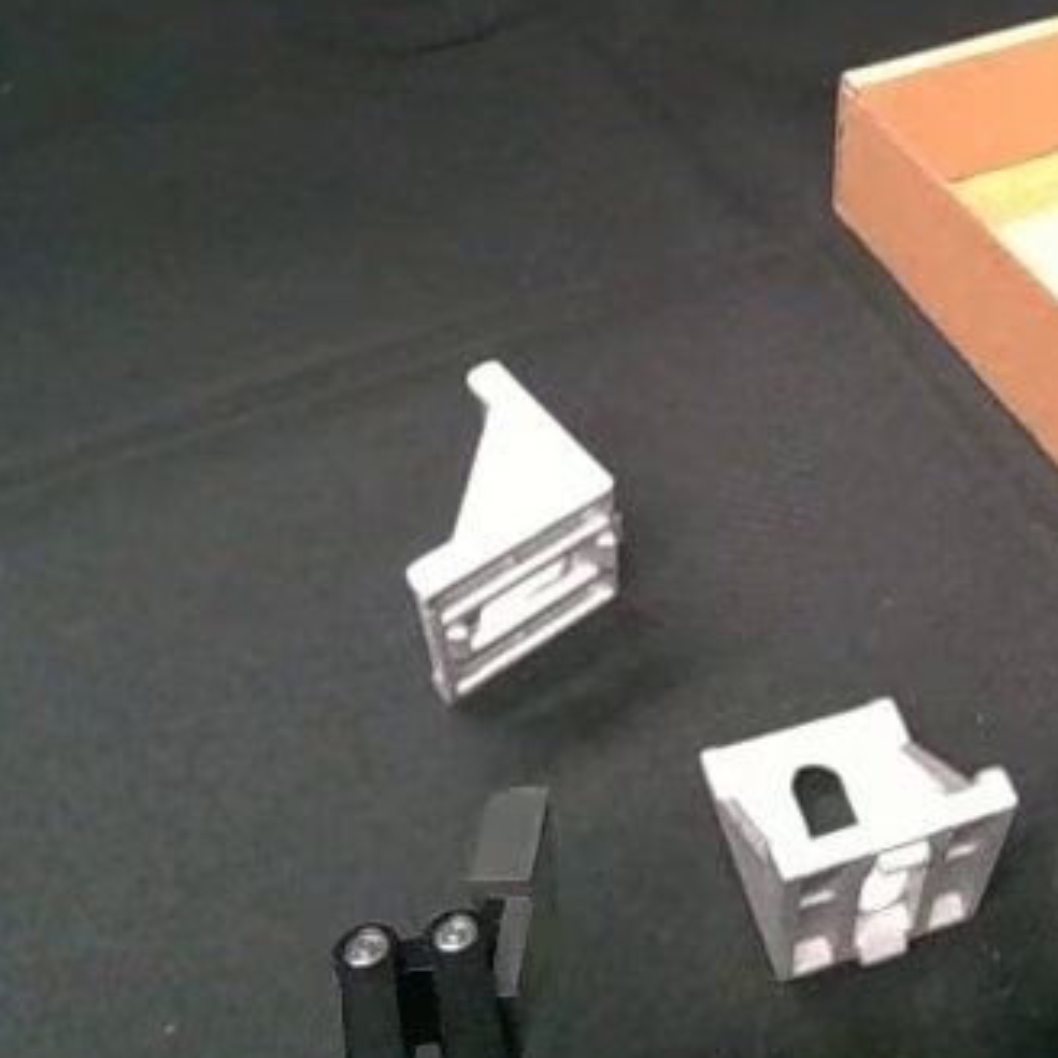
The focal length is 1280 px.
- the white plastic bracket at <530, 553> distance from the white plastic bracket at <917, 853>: 8 cm
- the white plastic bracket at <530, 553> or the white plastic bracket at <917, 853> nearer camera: the white plastic bracket at <917, 853>
